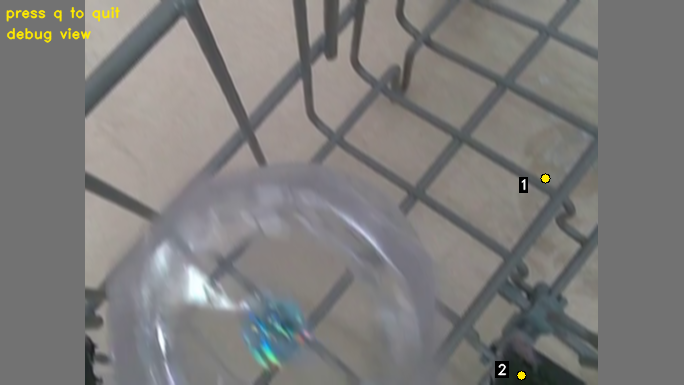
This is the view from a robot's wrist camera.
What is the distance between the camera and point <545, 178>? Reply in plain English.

Estimated at 261 mm.

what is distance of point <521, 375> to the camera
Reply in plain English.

89 mm or so.

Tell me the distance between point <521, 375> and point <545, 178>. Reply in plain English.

About 187 mm apart.

